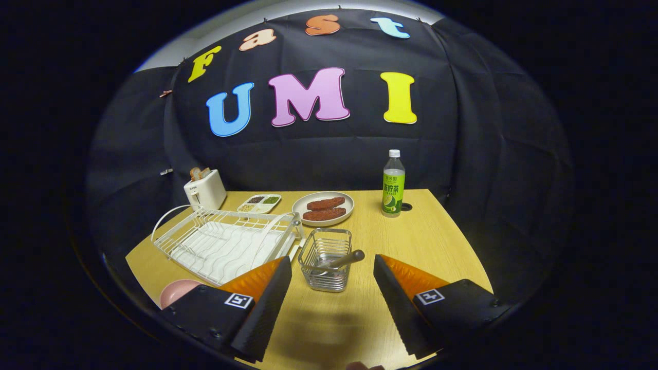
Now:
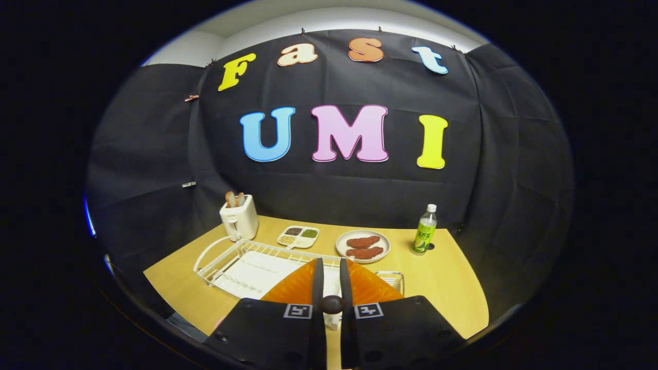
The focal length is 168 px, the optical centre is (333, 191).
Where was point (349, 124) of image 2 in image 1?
[306, 87]
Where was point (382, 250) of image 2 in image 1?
[345, 210]
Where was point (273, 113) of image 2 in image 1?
[234, 90]
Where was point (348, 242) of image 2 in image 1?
[308, 205]
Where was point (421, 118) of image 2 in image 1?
[383, 75]
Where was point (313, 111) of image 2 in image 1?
[270, 81]
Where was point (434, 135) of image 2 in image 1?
[399, 90]
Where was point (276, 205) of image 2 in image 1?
[243, 179]
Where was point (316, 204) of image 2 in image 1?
[281, 172]
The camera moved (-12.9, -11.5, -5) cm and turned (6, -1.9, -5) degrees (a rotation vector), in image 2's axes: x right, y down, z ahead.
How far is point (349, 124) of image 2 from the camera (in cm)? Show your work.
In image 1: (306, 87)
Lens distortion: too large to triangulate
Depth by eye ≈ 69.8 cm
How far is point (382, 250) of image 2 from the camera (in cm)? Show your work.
In image 1: (345, 210)
Lens distortion: too large to triangulate
Depth by eye ≈ 55.3 cm
